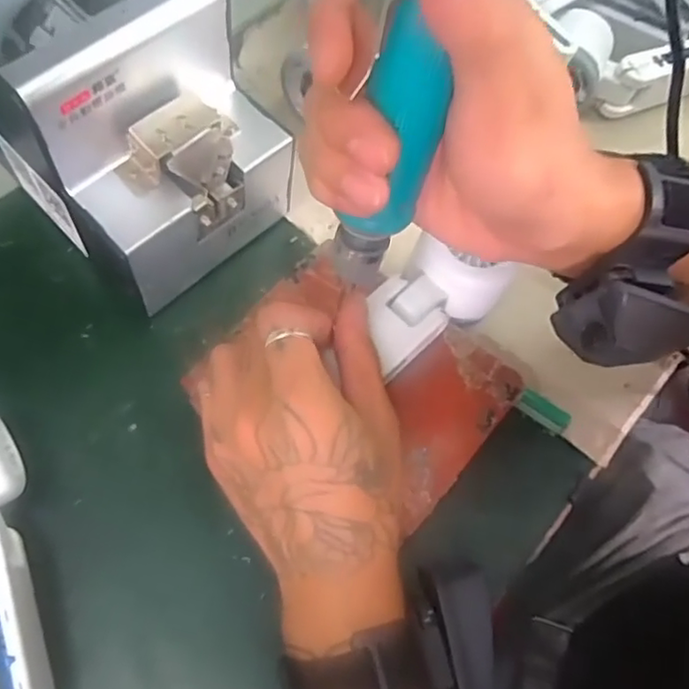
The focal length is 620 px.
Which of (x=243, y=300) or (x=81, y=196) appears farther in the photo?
(x=243, y=300)

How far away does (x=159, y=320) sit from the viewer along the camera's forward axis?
1.257ft

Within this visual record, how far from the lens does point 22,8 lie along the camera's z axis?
0.32 metres

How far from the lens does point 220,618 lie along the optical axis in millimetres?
329

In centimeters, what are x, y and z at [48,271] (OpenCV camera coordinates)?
(-19.5, -4.8, 38.4)

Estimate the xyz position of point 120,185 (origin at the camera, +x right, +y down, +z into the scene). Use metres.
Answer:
(-0.124, -0.087, 0.328)

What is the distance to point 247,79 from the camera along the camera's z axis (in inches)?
18.70

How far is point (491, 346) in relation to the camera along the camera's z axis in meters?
0.41

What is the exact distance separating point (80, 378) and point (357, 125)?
24.6 centimetres

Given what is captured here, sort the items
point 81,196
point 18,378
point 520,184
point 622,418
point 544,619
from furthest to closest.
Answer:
point 544,619 > point 622,418 > point 18,378 > point 81,196 > point 520,184

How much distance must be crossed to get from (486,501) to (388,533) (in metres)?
0.11

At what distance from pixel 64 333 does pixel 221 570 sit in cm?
17.5

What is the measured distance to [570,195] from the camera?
0.24m

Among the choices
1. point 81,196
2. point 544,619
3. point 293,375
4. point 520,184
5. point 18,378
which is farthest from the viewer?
point 544,619

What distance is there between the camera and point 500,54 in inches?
7.17

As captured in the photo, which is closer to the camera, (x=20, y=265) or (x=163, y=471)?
(x=163, y=471)

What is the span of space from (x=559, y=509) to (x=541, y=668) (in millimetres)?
164

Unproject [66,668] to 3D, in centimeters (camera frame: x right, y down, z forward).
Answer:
(-14.6, 16.9, 30.8)

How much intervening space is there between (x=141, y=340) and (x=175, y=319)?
0.03 meters

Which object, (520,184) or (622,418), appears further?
(622,418)

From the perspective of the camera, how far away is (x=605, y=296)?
0.863ft

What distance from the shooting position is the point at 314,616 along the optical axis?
269mm

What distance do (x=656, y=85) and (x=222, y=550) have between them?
0.44 meters
